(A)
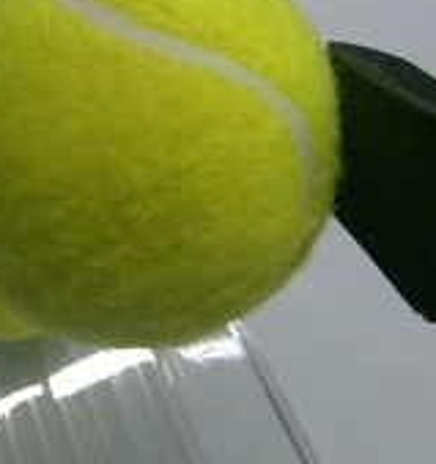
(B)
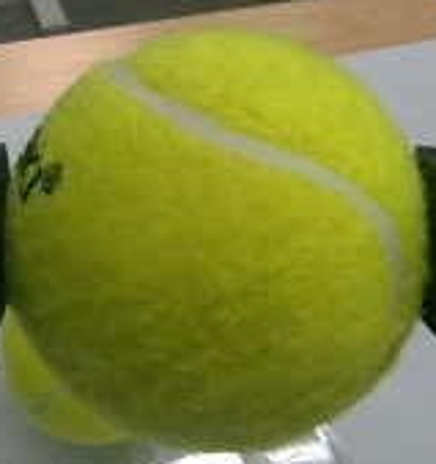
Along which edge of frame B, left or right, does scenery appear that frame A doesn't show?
left
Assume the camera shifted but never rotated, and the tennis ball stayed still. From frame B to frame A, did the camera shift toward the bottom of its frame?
yes
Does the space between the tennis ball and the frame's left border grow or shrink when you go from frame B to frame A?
shrink
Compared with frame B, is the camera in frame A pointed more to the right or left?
right
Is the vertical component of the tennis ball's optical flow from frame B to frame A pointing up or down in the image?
up
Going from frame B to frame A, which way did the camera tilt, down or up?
down
